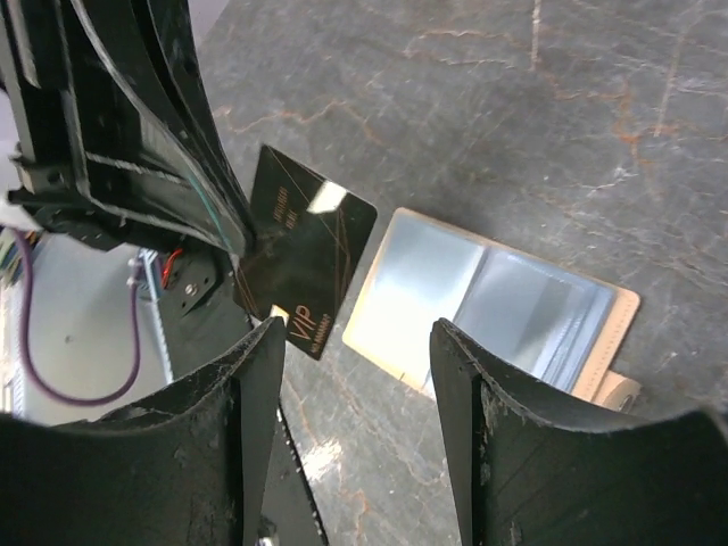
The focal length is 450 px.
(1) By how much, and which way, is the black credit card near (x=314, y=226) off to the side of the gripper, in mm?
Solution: left 16
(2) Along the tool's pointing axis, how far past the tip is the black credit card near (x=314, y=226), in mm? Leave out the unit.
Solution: 43
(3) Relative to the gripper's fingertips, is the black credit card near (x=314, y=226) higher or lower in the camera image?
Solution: higher
